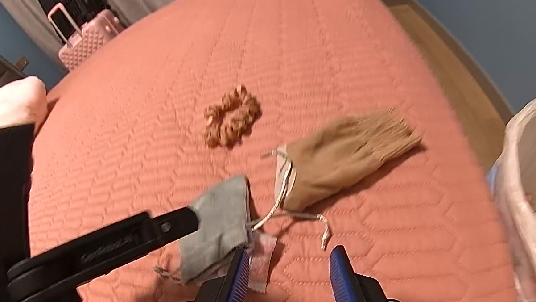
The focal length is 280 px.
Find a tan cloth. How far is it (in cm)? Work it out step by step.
Location: (352, 147)
Endpoints: (326, 124), (356, 182)
Span in the image = √((356 − 326)² + (182 − 124)²) = 65 px
Physical span ≈ 5.3 cm
Depth = focal length × physical span ÷ span in the image = 280 × 5.3 ÷ 65 = 22.8 cm
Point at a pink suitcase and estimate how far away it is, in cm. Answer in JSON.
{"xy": [87, 38], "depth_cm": 115.2}
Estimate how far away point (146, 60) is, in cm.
56.8
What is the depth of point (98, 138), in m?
0.437
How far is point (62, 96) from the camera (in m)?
0.868
